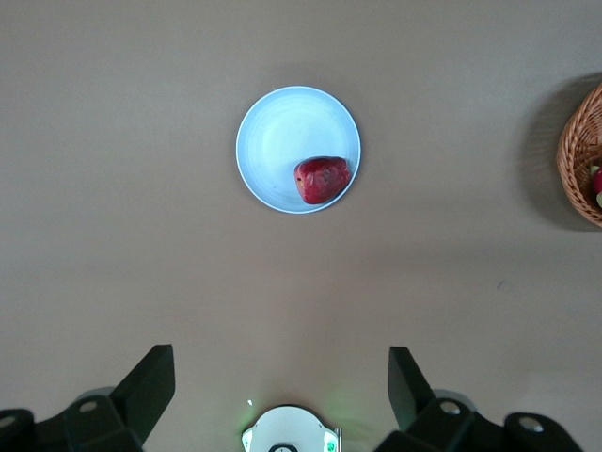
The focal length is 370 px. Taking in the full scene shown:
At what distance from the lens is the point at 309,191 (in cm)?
56.1

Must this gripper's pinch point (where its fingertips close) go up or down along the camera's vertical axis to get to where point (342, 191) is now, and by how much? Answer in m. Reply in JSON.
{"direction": "up", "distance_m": 0.124}

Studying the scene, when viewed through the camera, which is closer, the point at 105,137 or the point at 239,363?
the point at 105,137

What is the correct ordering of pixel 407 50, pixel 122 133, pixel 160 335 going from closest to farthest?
pixel 407 50
pixel 122 133
pixel 160 335

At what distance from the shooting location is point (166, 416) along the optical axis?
2.380 feet

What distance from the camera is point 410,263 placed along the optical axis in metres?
0.63

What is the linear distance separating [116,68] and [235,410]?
2.133 ft

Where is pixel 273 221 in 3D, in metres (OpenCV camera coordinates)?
(-0.053, -0.014, 0.626)

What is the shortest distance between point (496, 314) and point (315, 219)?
0.36 m

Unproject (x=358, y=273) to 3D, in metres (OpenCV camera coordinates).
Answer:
(0.096, 0.076, 0.641)

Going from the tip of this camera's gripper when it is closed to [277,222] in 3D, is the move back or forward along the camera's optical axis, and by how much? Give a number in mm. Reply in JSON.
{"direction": "forward", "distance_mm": 462}

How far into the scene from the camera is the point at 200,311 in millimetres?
670

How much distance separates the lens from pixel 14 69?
1.922 ft

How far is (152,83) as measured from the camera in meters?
0.58

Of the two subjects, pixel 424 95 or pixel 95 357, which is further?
pixel 95 357

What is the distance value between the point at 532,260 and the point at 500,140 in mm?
214

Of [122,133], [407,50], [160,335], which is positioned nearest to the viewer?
[407,50]

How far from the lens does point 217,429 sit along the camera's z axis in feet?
2.38

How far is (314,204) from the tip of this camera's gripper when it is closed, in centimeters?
42.7

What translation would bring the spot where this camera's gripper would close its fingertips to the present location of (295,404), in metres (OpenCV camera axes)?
(-0.005, 0.277, 0.542)

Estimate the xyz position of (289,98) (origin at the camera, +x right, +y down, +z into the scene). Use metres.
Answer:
(-0.023, -0.205, 0.568)

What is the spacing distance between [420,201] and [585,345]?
16.08 inches

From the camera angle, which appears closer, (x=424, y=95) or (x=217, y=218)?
(x=424, y=95)

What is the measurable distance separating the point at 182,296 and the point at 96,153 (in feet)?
0.94

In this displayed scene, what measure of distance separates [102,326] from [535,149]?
0.82 meters

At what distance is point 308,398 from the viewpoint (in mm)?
702

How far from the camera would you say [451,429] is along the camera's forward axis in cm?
9.5
